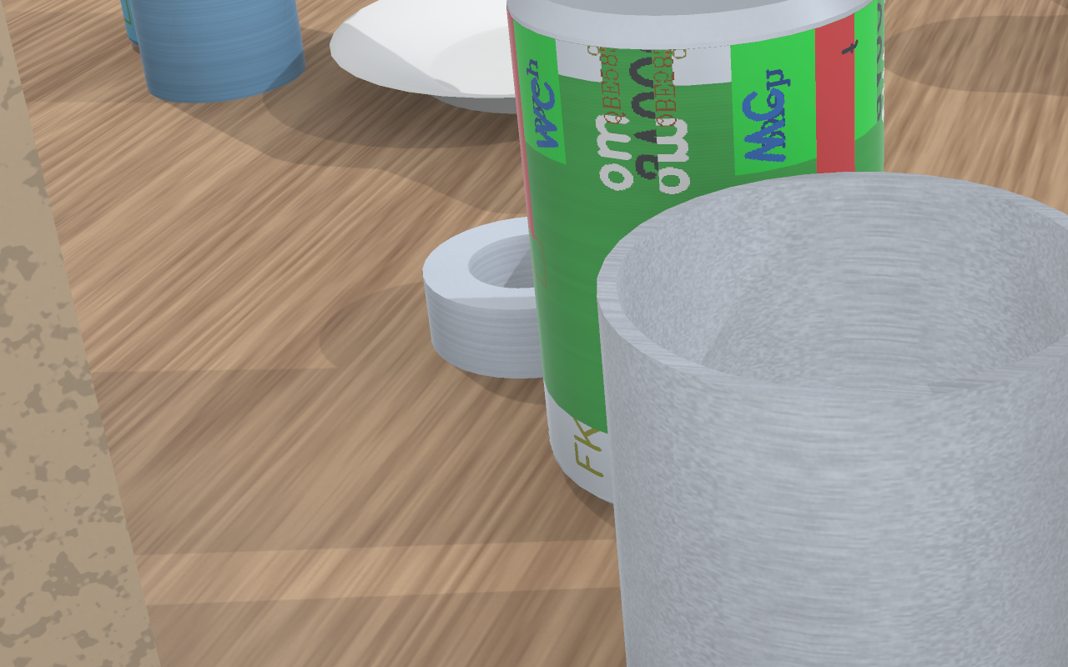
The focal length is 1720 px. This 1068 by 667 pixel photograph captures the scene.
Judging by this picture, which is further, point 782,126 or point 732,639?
point 782,126

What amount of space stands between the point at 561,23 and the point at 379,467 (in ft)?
0.40

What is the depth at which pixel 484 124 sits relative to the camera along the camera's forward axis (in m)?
0.58

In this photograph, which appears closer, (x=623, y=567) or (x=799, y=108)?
(x=623, y=567)

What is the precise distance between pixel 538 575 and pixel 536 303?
0.192 ft

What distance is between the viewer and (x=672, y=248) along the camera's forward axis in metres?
0.29

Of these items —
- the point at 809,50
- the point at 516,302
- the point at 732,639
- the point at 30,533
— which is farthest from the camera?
the point at 516,302

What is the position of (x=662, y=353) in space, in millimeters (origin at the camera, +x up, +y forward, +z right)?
(-3, 247, 18)

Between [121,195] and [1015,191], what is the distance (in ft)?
0.91

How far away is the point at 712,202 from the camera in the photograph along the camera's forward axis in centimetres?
29.3

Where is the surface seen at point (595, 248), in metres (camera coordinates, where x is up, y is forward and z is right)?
(0.017, 0.334, 0.012)

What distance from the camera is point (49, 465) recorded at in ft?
0.74

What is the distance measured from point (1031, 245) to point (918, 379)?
0.04 m

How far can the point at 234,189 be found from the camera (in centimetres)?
54.8

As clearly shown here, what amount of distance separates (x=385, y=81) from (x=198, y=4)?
0.08 metres

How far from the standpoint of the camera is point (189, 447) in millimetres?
407

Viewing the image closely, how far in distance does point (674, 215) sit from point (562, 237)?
5.4 cm

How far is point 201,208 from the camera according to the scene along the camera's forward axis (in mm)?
537

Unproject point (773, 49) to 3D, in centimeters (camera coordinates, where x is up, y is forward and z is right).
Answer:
(5.1, 30.9, 4.3)

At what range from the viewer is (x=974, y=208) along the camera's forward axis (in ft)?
0.95

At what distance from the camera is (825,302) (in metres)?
0.31

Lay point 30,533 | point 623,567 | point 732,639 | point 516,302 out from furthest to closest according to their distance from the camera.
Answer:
1. point 516,302
2. point 623,567
3. point 732,639
4. point 30,533
